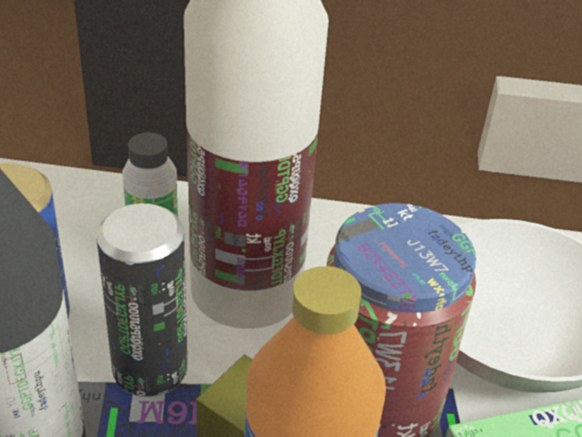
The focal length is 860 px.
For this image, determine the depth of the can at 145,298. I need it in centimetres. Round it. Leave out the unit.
52
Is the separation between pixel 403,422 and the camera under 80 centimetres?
Yes
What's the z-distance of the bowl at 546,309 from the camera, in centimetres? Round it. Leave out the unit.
67
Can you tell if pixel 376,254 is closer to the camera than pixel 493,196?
Yes
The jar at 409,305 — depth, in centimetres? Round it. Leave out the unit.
47
